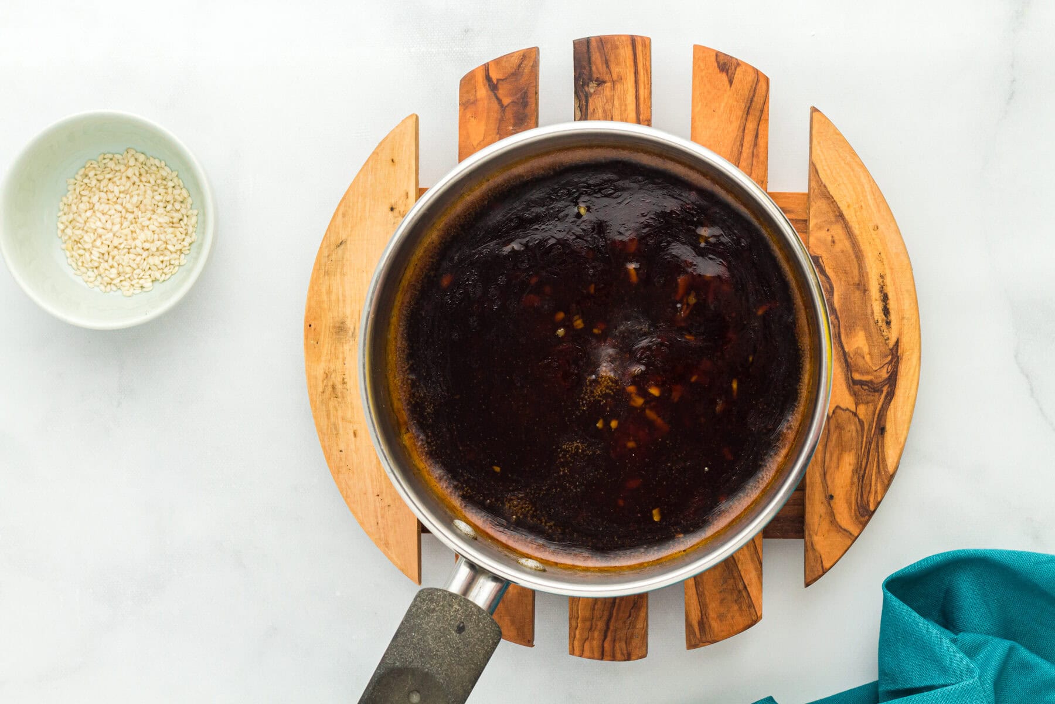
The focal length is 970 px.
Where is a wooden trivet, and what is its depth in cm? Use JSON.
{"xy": [819, 220], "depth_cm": 35.4}
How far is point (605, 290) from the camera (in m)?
0.318
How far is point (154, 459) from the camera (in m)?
0.411
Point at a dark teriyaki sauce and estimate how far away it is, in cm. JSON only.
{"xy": [601, 355], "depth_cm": 31.9}
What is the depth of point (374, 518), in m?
0.366
